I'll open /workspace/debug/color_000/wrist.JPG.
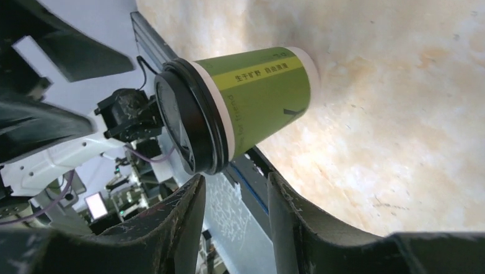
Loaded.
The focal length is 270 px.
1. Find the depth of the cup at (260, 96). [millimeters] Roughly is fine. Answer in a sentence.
The cup at (260, 96) has a depth from the camera of 188 millimetres.
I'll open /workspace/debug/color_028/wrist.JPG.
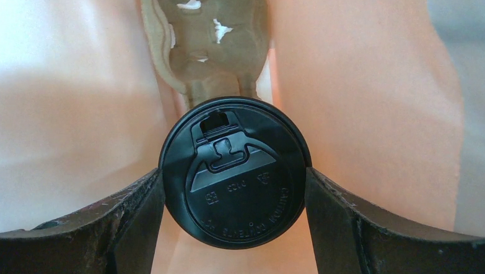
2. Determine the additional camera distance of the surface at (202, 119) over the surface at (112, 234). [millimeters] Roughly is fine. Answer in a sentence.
Behind the surface at (112, 234), at a greater camera distance, sits the surface at (202, 119), by 49 millimetres.
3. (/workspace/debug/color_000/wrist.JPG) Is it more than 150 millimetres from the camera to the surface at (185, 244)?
no
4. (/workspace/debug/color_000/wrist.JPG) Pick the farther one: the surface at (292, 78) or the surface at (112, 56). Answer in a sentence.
Between the surface at (292, 78) and the surface at (112, 56), the object deeper in the scene is the surface at (112, 56).
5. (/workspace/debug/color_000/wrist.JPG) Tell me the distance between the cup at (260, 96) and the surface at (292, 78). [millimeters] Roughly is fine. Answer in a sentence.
The segment joining the cup at (260, 96) and the surface at (292, 78) has a length of 35 millimetres.
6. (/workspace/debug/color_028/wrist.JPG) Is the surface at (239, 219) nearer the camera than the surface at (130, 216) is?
no
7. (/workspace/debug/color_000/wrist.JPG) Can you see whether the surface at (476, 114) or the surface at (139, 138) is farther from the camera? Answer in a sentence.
Between the surface at (139, 138) and the surface at (476, 114), the one that lies farther from the camera is the surface at (139, 138).
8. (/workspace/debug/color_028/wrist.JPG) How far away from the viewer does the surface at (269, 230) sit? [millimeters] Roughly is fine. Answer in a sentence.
The camera's distance to the surface at (269, 230) comes out to 140 millimetres.
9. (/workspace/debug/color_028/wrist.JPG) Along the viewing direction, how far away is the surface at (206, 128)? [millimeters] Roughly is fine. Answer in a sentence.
The z-distance from the camera to the surface at (206, 128) is 139 millimetres.
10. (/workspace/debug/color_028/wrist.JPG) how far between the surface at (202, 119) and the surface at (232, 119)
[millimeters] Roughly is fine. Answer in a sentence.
A straight line from the surface at (202, 119) to the surface at (232, 119) would be 15 millimetres long.
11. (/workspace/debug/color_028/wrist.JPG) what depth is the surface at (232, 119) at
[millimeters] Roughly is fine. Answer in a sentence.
The distance between the lens and the surface at (232, 119) is 138 millimetres.
